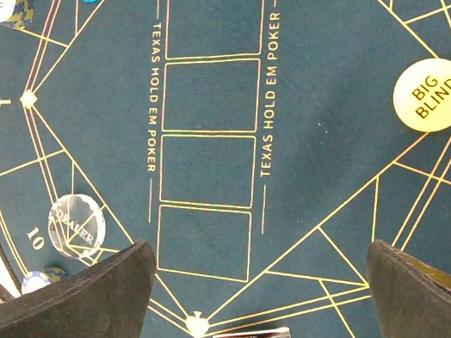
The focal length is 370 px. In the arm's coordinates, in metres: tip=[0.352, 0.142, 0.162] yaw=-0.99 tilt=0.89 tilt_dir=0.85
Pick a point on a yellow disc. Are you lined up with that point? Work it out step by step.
Yellow disc: pixel (433, 91)
Where the gripper would land, going straight down: (322, 220)
Offset right in the image ≈ 0.079 m
Offset up in the image ≈ 0.092 m
Image right, in the arm's axes = (cos(yaw), sin(yaw)) = (cos(-0.99), sin(-0.99)) = (0.549, -0.836)
Image up, in the arm's axes = (-sin(yaw), cos(yaw)) = (0.836, 0.549)
Move = offset right * image right + offset up * image up = 0.079 * (0.549, -0.836) + 0.092 * (0.836, 0.549) = (0.120, -0.016) m
Target = tip + move = (0.352, 0.142) + (0.120, -0.016) = (0.472, 0.126) m
Distance to move = sqrt(0.120^2 + (-0.016)^2) = 0.121 m
Lined up (within 0.02 m)? 0.121 >= 0.02, so no
